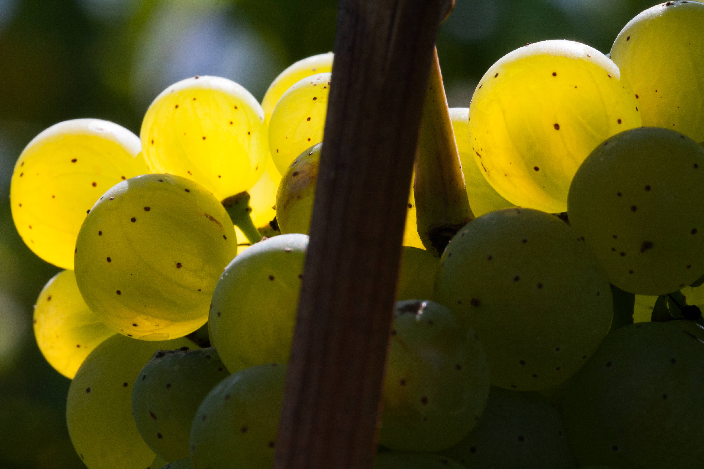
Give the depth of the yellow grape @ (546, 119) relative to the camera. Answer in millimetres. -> 71 mm
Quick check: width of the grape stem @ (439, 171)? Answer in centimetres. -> 0.4 cm
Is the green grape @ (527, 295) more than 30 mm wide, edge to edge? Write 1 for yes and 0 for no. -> 0
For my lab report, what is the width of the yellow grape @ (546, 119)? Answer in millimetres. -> 15 mm
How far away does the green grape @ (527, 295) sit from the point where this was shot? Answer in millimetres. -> 60 mm
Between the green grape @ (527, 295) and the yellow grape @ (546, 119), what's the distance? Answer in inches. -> 0.7 in
